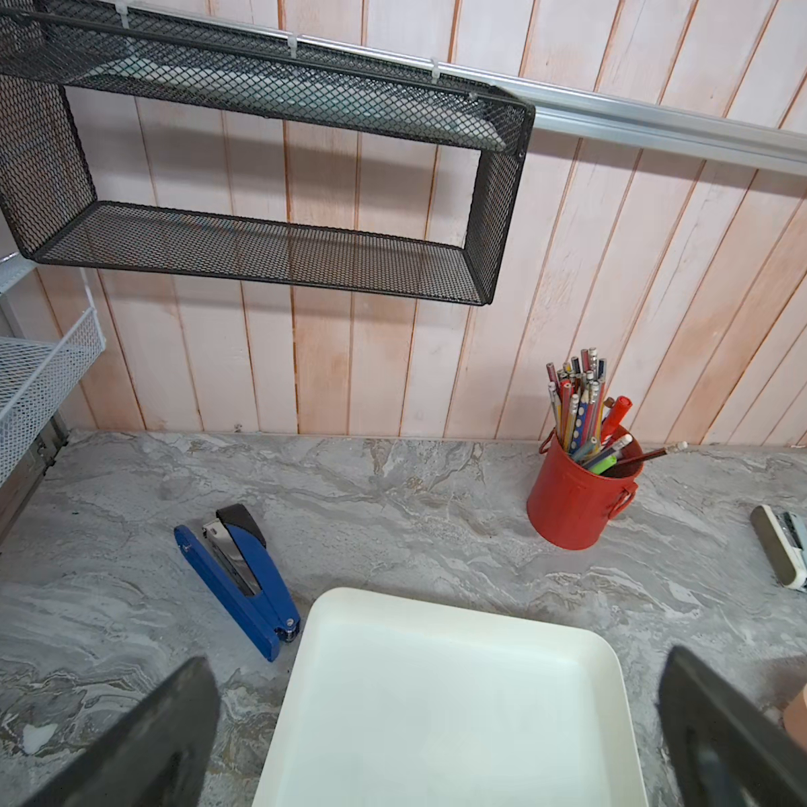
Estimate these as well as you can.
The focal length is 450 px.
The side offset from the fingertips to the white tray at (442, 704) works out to 0.4 centimeters right.
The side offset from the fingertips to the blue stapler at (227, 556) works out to 19.4 centimeters left.
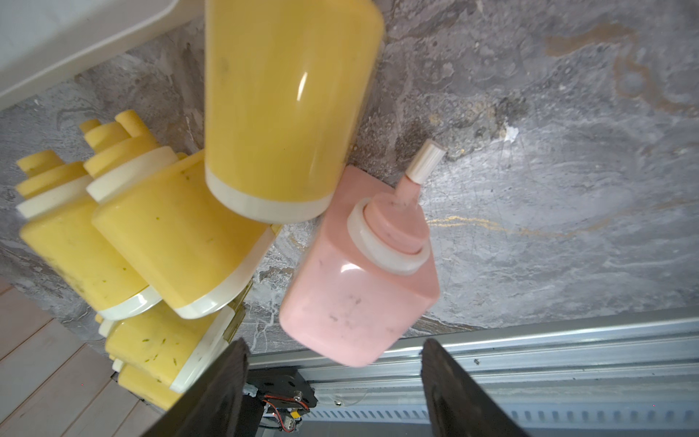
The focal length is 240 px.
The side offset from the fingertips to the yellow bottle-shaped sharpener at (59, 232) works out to 12.6 centimeters left.
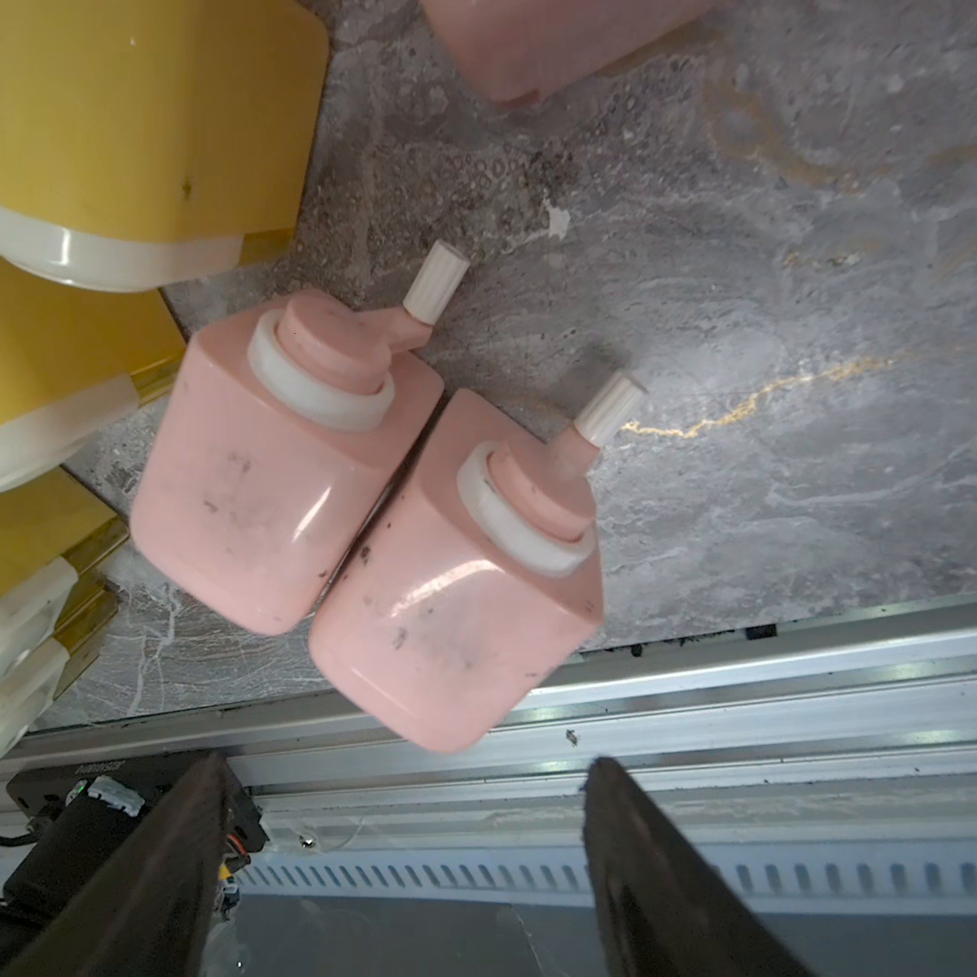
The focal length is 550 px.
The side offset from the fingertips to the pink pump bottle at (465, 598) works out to 1.1 centimeters right.
